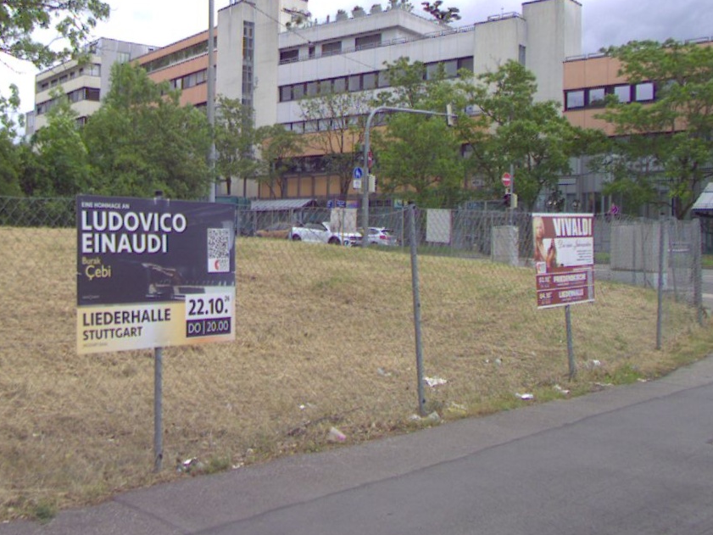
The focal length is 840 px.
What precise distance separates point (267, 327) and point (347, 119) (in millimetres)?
61676

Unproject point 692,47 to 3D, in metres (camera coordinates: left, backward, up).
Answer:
(-20.57, -58.70, 13.51)

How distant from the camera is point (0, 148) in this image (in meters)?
26.1

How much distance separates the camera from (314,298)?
426 inches

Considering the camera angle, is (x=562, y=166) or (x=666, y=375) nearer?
(x=666, y=375)

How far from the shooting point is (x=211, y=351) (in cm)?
770

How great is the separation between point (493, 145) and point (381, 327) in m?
49.9

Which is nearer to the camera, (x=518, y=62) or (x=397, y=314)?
(x=397, y=314)

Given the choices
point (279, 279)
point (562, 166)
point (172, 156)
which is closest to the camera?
point (279, 279)

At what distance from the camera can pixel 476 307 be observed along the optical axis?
37.5 feet

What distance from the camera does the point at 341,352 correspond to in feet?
27.8

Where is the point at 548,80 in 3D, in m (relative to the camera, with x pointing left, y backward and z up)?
(-14.92, -72.16, 14.57)

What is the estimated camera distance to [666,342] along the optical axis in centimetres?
1078

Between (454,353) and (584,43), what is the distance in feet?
229

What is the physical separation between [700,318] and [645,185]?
47.2 m

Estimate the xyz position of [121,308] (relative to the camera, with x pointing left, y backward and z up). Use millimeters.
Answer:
(1299, -4559, -227)

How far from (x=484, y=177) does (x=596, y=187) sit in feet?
25.6

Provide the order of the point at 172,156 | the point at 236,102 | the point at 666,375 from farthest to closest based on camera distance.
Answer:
1. the point at 236,102
2. the point at 172,156
3. the point at 666,375

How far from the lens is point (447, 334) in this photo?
10003 mm

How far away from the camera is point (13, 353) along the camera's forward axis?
651cm

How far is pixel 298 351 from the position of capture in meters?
8.22

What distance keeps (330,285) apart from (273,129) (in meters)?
64.8

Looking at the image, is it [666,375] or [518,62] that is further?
[518,62]
